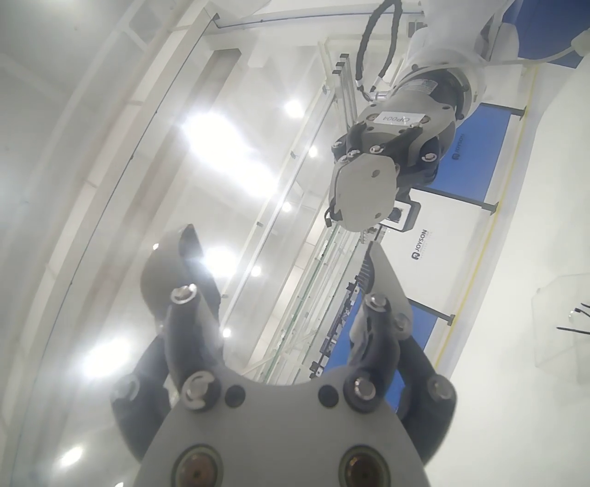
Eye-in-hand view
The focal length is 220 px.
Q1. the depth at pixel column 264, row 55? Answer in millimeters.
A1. 5409 millimeters.

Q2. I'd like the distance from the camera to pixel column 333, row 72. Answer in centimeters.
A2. 450.7 centimeters.

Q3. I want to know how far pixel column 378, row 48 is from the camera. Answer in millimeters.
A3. 3997 millimeters.

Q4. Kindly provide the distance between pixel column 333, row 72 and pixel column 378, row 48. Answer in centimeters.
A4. 93.9 centimeters.

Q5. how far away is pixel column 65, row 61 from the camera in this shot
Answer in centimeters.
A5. 405.0 centimeters.

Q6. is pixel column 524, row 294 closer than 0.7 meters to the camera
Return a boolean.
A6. True

